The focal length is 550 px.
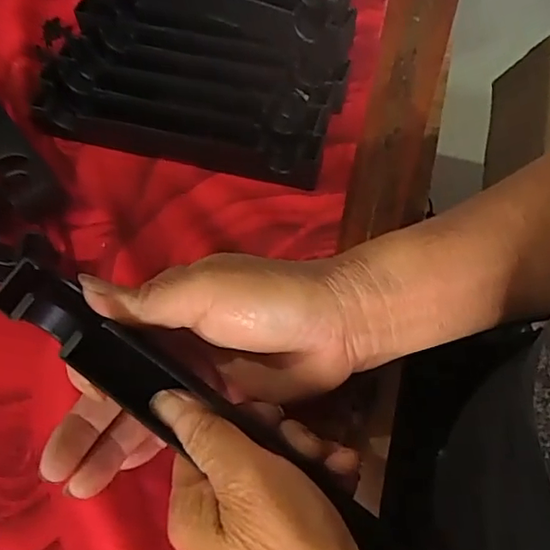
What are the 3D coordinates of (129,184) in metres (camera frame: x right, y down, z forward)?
(-0.097, -0.060, 0.368)

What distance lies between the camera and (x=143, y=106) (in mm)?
371

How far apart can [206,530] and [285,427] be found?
65 mm

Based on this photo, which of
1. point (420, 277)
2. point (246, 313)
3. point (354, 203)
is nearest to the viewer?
point (246, 313)

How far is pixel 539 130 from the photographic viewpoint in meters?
0.663

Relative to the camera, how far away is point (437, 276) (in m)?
0.264

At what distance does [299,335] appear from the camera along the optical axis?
0.238m

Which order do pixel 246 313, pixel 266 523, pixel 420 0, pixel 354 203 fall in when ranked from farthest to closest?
pixel 420 0, pixel 354 203, pixel 246 313, pixel 266 523

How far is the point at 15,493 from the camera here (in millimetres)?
278

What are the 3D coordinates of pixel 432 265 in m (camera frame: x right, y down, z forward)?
(0.075, -0.005, 0.263)

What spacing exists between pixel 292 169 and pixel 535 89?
455 millimetres

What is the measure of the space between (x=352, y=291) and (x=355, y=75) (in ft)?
0.775

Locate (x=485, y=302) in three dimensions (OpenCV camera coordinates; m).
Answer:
(0.104, 0.014, 0.275)

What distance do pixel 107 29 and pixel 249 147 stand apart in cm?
15.6

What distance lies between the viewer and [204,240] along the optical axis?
34.9cm

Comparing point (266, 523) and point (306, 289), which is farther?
point (306, 289)

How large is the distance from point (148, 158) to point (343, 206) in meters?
0.139

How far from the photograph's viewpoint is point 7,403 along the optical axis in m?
0.302

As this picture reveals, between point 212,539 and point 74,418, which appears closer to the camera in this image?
point 212,539

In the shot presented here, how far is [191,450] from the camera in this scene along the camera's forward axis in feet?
0.730

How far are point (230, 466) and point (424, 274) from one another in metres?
0.127

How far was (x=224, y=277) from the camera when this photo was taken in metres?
0.233

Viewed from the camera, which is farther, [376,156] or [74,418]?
[376,156]
